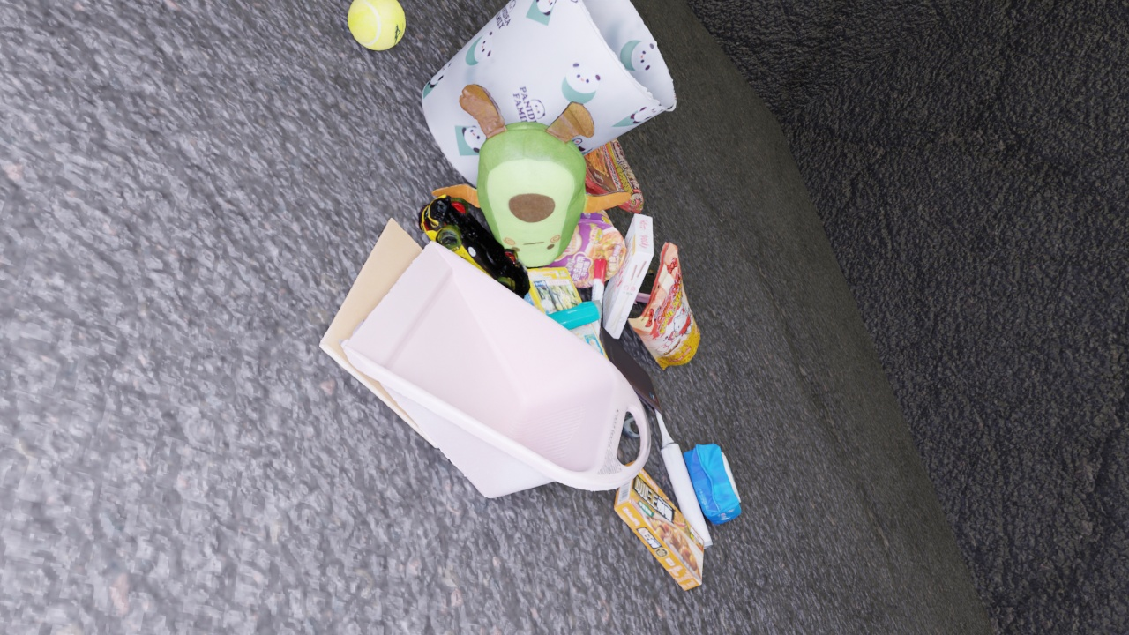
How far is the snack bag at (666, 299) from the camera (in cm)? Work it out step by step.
Endpoints: (662, 247), (691, 359)
Physical size ≈ 16.7 cm
Size in the image = sqrt((691 - 662)^2 + (359 - 247)^2) = 116 px
Focal length ≈ 810 px
Depth = focal length * physical size / size in the image = 810 * 16.7 / 116 = 116.6 cm
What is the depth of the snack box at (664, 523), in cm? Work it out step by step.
Endpoints: (620, 487), (701, 583)
Physical size ≈ 15.2 cm
Size in the image = sqrt((701 - 620)^2 + (583 - 487)^2) = 126 px
Depth = focal length * physical size / size in the image = 810 * 15.2 / 126 = 97.7 cm
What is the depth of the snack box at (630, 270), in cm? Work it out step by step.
Endpoints: (650, 217), (607, 332)
Physical size ≈ 16.7 cm
Size in the image = sqrt((650 - 607)^2 + (332 - 217)^2) = 123 px
Depth = focal length * physical size / size in the image = 810 * 16.7 / 123 = 110.0 cm
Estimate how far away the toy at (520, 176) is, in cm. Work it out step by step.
Endpoints: (466, 85), (619, 205)
Physical size ≈ 22.0 cm
Size in the image = sqrt((619 - 466)^2 + (205 - 85)^2) = 194 px
Depth = focal length * physical size / size in the image = 810 * 22.0 / 194 = 91.9 cm
